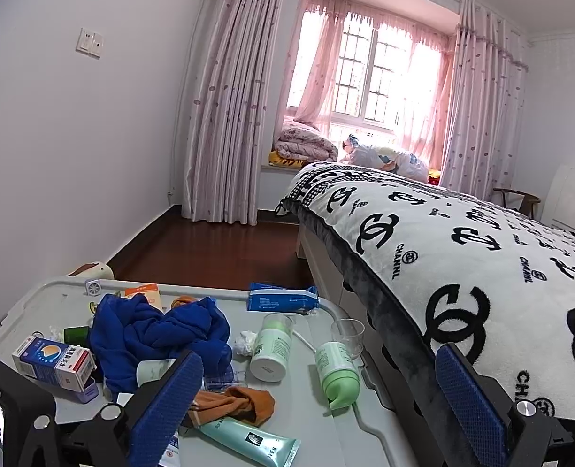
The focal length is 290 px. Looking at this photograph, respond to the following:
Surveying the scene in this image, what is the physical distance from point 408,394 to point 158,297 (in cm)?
41.2

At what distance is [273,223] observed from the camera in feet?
7.561

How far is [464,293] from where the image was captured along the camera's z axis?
0.283 metres

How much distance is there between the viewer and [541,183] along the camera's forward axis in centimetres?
185.0

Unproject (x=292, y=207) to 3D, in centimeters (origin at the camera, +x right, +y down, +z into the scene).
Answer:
(1.8, -10.4, 114.5)

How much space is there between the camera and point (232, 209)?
82.22 inches

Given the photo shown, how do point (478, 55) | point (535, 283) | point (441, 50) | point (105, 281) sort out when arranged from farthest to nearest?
1. point (441, 50)
2. point (478, 55)
3. point (105, 281)
4. point (535, 283)

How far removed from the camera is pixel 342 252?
1.887 ft

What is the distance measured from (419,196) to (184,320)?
0.609 m

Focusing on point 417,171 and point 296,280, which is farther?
point 417,171

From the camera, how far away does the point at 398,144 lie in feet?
9.087

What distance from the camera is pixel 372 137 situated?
8.951ft

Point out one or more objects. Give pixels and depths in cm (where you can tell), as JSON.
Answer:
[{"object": "green pump bottle", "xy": [338, 366], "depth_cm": 30.6}, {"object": "black-and-white blanket", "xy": [503, 273], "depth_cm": 28.1}, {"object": "clear cup", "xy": [348, 332]}, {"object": "crumpled white tissue", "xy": [246, 343], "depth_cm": 36.7}, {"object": "pale green bottle", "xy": [272, 348], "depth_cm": 33.0}]

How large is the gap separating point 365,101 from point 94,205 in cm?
259.2

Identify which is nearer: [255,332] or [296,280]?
[255,332]

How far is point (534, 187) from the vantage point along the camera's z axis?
6.412 feet

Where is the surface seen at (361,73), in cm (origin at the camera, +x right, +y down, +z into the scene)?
(69.8, -166.9, 258.3)

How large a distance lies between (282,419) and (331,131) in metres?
2.712
